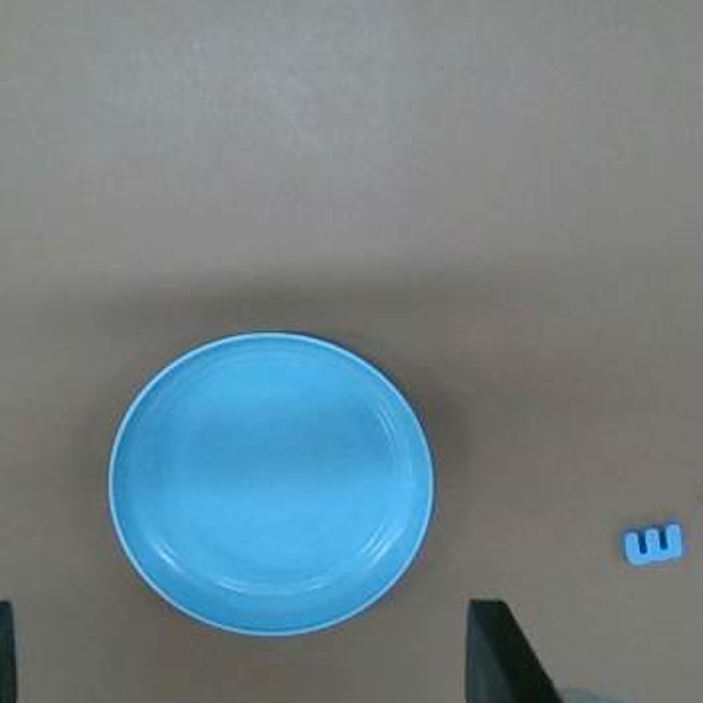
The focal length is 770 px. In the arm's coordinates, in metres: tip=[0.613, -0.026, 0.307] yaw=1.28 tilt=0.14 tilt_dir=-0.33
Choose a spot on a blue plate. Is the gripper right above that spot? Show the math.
Blue plate: pixel (274, 484)
Going straight down, the gripper lands at: (276, 313)
Gap right in the image ≈ -0.003 m
Gap up in the image ≈ -0.107 m
Image right, in the arm's axes = (cos(yaw), sin(yaw)) = (cos(1.28), sin(1.28)) = (0.287, 0.958)
Image up, in the arm's axes = (-sin(yaw), cos(yaw)) = (-0.958, 0.287)
Move = gap right · image right + gap up · image up = -0.003 · (0.287, 0.958) + (-0.107) · (-0.958, 0.287) = (0.102, -0.034) m
New position = tip + move = (0.613, -0.026) + (0.102, -0.034) = (0.715, -0.060) m
Distance to move = √(0.102² + (-0.034)²) = 0.108 m
Lined up (within 0.02 m)? 0.108 ≥ 0.02, so no
